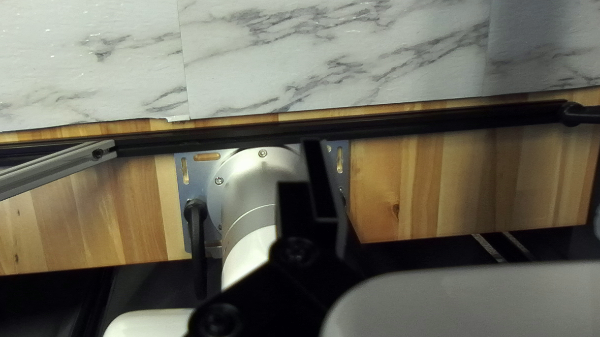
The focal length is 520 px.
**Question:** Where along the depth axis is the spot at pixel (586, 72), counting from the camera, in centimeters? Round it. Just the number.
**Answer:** 57

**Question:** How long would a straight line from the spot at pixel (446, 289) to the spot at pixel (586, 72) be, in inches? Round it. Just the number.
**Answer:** 23

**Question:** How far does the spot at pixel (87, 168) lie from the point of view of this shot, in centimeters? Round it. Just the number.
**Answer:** 54

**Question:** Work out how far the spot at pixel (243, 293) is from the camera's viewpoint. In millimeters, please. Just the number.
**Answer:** 103

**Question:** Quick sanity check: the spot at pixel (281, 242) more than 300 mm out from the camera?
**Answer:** no

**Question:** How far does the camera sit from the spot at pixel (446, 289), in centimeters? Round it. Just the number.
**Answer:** 8

